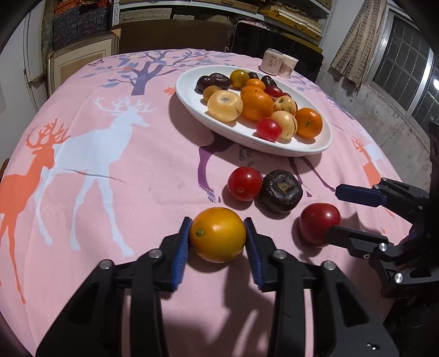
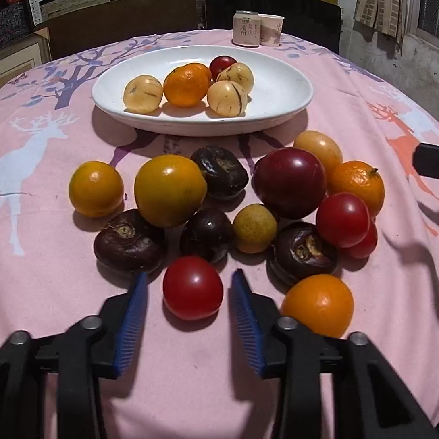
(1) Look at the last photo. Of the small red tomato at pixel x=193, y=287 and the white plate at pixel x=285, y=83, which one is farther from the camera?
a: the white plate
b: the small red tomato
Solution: a
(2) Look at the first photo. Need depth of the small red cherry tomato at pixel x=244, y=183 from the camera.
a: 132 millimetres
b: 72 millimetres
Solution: a
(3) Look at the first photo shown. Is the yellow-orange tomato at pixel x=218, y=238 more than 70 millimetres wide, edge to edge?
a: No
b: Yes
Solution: a
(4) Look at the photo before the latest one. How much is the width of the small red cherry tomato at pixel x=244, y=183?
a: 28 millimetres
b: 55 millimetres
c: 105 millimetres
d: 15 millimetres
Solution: a
